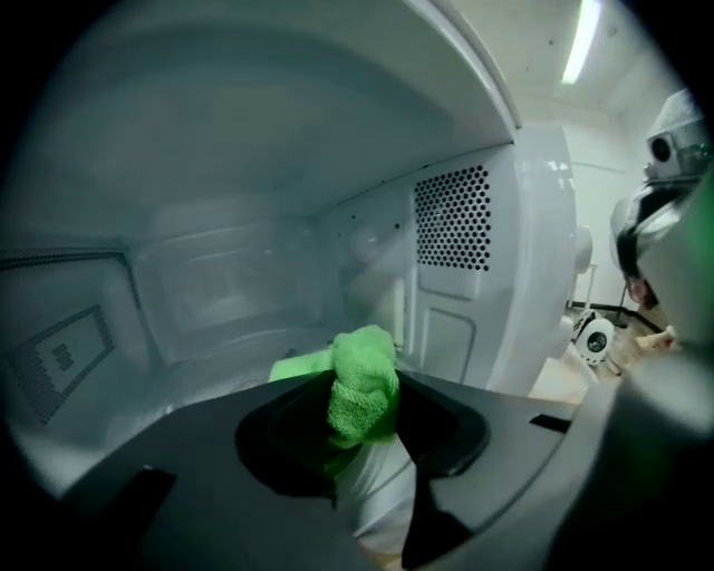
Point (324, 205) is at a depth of 0.194 meters.
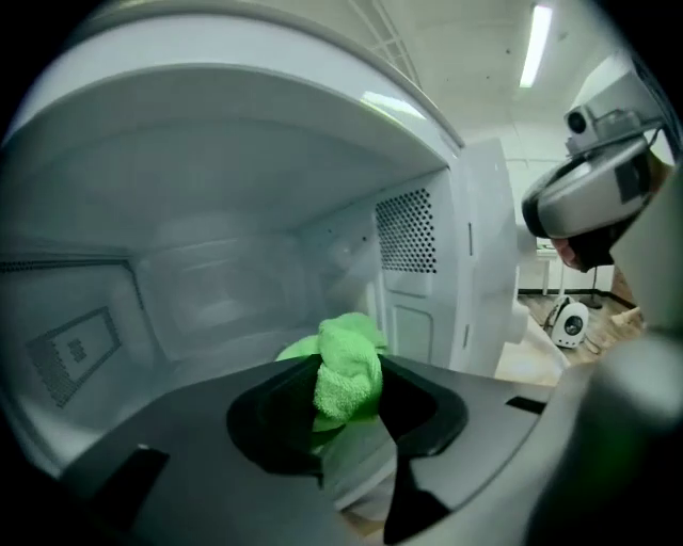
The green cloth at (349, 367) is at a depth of 0.077 meters.
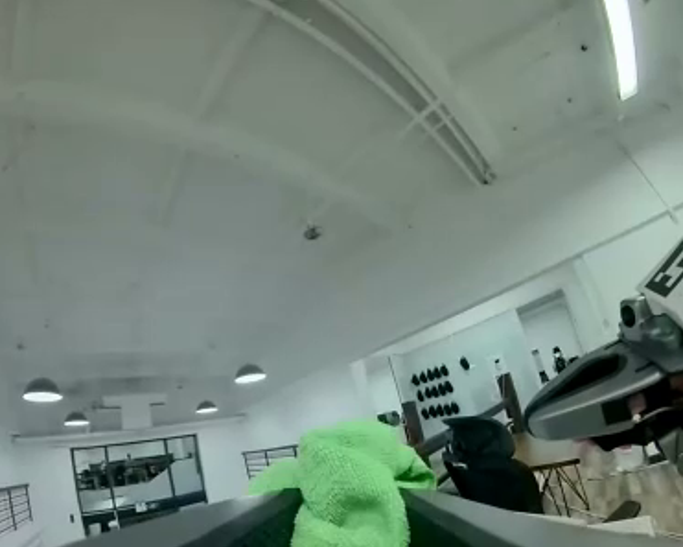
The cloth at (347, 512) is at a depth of 0.076 meters.
